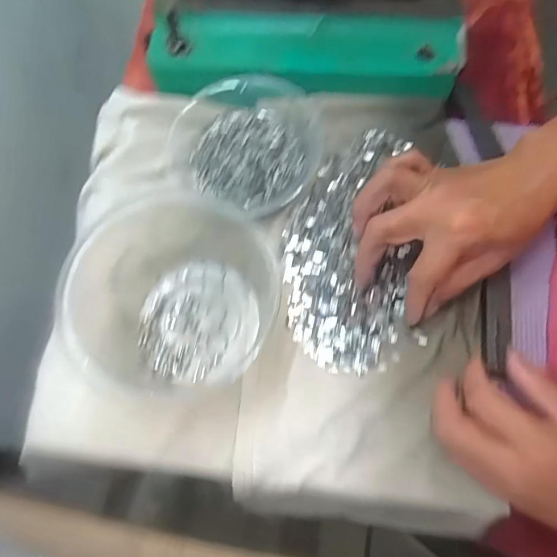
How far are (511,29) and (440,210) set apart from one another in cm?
29.2

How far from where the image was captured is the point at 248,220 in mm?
351

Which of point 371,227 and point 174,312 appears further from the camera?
point 174,312

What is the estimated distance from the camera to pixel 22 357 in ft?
1.850

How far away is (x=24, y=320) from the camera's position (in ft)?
1.883

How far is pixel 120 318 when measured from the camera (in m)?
0.343

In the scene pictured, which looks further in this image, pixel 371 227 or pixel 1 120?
pixel 1 120

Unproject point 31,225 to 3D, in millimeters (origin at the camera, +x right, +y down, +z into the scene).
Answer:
(-333, -71, 578)

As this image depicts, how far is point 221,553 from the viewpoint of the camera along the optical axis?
0.825 ft

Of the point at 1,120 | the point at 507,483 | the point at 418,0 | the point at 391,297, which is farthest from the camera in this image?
the point at 1,120

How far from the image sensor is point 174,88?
1.291ft

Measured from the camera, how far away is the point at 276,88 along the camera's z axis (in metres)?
0.365

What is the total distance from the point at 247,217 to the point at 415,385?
0.183 meters

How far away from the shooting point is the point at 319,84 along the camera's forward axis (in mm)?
367

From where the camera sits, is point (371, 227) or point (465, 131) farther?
point (465, 131)

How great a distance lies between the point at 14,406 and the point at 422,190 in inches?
21.77

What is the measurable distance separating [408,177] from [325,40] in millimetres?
158

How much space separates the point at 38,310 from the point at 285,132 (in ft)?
1.420

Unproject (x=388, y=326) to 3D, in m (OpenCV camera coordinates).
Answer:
(0.082, 0.037, 0.320)

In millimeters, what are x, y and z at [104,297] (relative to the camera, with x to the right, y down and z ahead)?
(-140, 16, 341)

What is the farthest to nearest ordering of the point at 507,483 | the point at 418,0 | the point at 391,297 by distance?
1. the point at 418,0
2. the point at 391,297
3. the point at 507,483

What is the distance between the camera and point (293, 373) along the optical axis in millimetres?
312

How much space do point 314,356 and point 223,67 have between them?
0.830ft
